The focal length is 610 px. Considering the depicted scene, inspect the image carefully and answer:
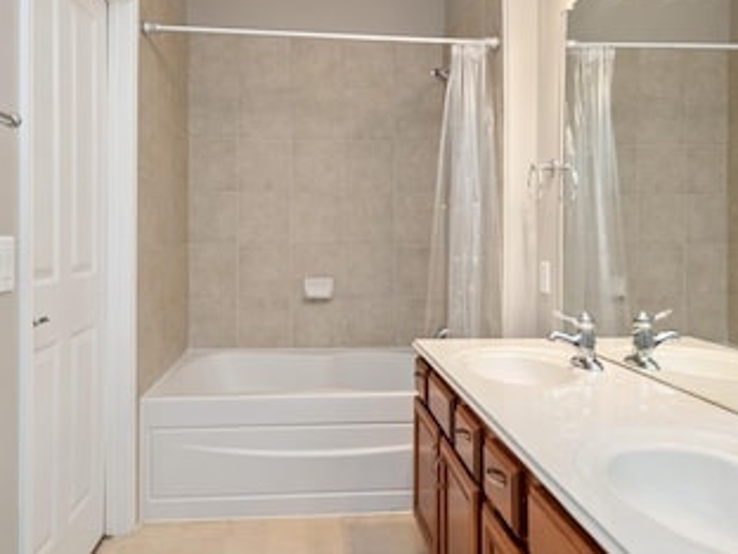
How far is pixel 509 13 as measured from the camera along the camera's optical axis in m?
2.44

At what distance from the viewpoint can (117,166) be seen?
227 centimetres

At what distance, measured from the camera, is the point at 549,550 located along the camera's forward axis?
1054mm

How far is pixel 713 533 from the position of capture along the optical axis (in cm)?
107

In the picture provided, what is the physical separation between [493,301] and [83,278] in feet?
5.32

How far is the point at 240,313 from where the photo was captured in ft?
11.5

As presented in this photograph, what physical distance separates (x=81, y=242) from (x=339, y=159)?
1731mm

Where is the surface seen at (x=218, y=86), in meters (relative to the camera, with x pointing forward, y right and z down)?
(3.38, -0.87, -1.11)

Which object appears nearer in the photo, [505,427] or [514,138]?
[505,427]

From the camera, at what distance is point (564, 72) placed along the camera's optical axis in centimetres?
220

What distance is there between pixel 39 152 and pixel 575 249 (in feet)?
5.72

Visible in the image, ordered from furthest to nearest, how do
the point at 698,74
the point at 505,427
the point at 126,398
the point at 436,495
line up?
the point at 126,398 > the point at 436,495 > the point at 698,74 > the point at 505,427

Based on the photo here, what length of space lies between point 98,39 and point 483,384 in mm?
1846

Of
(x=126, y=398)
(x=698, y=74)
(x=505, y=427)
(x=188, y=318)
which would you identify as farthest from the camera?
(x=188, y=318)

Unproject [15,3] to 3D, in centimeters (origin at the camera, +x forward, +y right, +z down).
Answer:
(132, -82, -63)

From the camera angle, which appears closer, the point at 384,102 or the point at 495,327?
the point at 495,327

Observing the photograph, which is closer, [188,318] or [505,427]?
[505,427]

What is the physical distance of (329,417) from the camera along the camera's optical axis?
2655 mm

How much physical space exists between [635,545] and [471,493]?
0.76 meters

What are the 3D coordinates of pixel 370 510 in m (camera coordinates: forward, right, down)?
(2.69, 0.00, 0.98)

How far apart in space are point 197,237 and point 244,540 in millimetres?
1672

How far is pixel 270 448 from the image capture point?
2629 millimetres

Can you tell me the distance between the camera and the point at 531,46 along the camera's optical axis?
247cm
